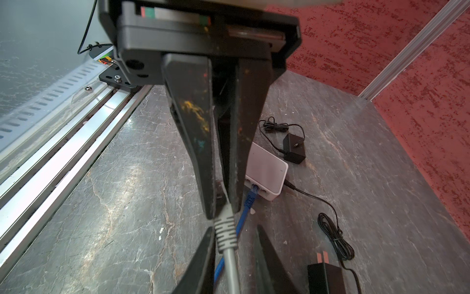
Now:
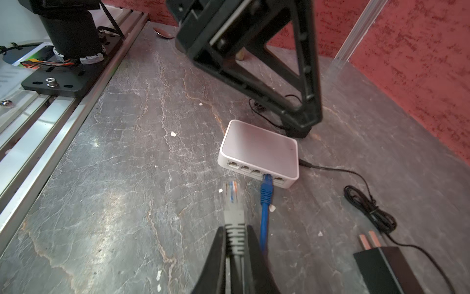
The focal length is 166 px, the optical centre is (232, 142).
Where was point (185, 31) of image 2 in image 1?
moved
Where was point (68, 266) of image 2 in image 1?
[109, 206]
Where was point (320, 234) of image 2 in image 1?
[285, 242]
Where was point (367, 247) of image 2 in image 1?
[319, 262]
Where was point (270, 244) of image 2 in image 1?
[242, 236]
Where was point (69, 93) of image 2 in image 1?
[127, 88]
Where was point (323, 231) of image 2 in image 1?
[289, 241]
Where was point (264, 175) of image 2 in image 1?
[252, 185]
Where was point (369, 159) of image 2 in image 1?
[354, 197]
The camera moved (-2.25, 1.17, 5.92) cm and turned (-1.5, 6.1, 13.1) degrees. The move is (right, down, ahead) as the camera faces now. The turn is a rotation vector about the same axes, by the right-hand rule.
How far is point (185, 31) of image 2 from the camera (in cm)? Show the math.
In image 1: it moved, so can't triangulate
Estimated depth ≈ 8.1 cm
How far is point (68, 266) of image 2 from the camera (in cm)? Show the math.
In image 1: (109, 206)
Lens distortion: small, but non-square pixels can throw off triangulation
Estimated depth ≈ 12.9 cm
